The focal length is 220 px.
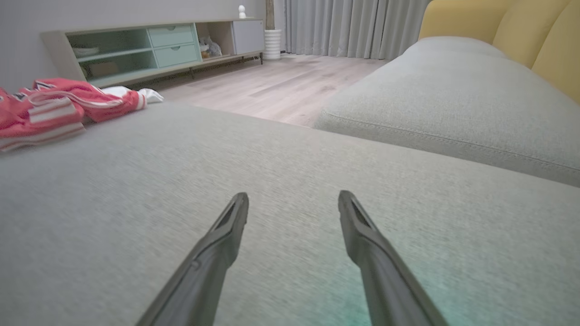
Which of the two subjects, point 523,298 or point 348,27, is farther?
point 348,27

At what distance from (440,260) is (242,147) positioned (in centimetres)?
19.4

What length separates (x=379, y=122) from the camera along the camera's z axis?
41.2 centimetres

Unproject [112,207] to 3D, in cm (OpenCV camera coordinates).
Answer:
(-13.2, 1.9, 16.3)

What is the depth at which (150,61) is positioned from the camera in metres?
1.794

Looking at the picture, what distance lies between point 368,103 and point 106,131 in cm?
43.8

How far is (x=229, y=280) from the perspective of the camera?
113 millimetres

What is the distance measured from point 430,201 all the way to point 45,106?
0.421 m

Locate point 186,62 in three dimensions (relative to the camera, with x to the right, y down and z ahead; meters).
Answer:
(-0.930, -1.062, 1.966)

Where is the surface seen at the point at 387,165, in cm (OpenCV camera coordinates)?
(9.2, -1.5, 21.1)

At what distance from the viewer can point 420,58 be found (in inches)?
32.49

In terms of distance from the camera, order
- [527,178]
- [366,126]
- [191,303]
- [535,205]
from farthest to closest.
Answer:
[366,126] → [527,178] → [535,205] → [191,303]

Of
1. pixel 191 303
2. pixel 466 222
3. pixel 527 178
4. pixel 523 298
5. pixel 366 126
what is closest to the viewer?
pixel 191 303

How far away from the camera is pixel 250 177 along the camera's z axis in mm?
188

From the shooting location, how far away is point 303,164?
205 mm

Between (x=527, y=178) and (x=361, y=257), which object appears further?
(x=527, y=178)

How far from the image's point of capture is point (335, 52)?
3.283 meters

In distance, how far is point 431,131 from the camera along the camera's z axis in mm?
374

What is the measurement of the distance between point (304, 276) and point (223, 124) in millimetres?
256

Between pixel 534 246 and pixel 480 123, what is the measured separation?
0.317 metres

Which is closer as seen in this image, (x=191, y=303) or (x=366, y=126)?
(x=191, y=303)

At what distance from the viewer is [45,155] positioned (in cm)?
24.0

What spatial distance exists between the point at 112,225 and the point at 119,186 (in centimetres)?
4.8
